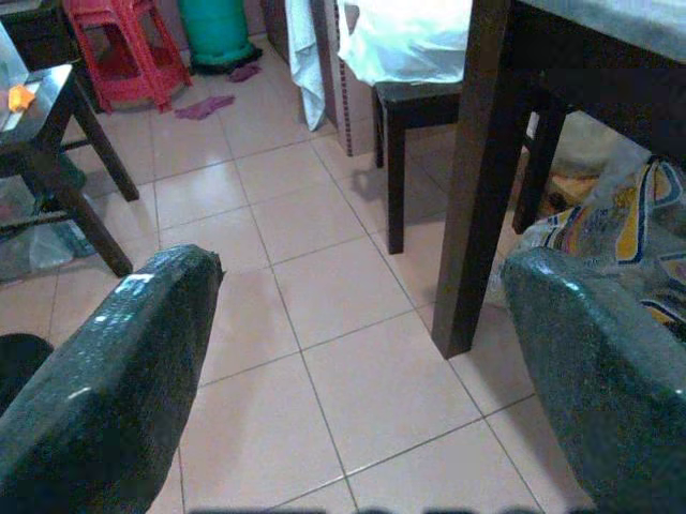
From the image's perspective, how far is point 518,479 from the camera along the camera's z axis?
732 millimetres

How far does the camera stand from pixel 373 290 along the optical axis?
1034 millimetres

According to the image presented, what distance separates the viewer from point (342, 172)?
53.89 inches

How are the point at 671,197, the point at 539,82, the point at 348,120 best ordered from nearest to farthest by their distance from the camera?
the point at 539,82 → the point at 671,197 → the point at 348,120

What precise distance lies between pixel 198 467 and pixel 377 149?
955 millimetres

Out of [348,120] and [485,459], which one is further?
[348,120]

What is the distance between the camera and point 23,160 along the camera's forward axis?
86.7cm

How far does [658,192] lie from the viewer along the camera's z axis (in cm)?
70.5

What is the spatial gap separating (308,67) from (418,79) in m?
0.632

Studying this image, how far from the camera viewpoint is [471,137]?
54.5 cm

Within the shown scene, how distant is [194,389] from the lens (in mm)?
92

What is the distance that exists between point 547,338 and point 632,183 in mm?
822

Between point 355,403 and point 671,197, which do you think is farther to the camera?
point 355,403

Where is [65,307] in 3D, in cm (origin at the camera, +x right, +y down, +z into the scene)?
(-69.0, 13.4, 108.2)

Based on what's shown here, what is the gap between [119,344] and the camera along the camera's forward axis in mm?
62

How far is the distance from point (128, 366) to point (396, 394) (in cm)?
84.6

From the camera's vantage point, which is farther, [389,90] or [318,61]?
[318,61]

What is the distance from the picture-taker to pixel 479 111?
51.2cm

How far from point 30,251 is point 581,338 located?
1345 mm

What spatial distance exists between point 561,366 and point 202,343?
0.233 feet

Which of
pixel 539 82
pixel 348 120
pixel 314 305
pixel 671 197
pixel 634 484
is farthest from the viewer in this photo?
pixel 348 120

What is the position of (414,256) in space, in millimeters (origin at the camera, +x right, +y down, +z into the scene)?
(176, 7, 1098)

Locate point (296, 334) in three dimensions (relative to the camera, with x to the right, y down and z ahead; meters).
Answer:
(-0.105, 0.179, 0.968)
